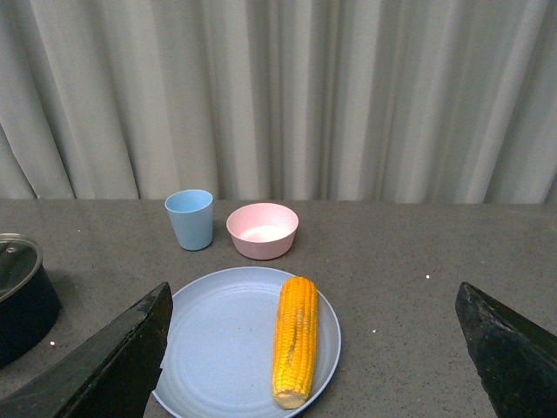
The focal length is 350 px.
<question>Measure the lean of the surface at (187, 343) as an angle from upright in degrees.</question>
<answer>87</answer>
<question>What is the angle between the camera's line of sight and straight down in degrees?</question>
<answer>61</answer>
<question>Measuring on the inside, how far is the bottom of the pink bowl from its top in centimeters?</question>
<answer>4.0</answer>
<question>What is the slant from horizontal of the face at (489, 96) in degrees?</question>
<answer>88</answer>
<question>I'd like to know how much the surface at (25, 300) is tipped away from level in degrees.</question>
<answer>85</answer>
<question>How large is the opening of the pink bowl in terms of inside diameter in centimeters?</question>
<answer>11.7</answer>
